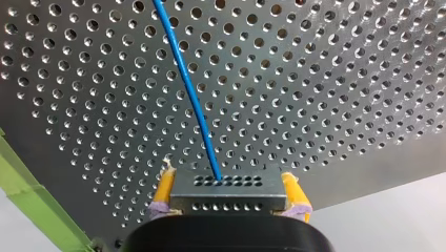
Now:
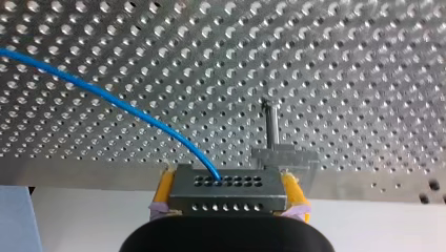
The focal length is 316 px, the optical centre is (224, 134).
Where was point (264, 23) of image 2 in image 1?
out of view
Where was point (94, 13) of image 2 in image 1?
out of view
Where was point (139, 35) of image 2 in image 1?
out of view
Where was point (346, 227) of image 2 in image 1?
out of view
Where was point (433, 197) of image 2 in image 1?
out of view
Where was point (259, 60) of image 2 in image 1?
out of view
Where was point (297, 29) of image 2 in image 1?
out of view
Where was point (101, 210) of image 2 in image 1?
out of view
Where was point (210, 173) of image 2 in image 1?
on the gripper
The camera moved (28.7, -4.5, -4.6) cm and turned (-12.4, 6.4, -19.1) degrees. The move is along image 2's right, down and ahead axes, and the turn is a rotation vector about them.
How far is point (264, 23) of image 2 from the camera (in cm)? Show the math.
Match in image 1: out of view, so can't triangulate
Depth ≈ 25.7 cm
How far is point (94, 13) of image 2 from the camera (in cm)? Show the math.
Match in image 1: out of view, so can't triangulate
Depth ≈ 26.0 cm
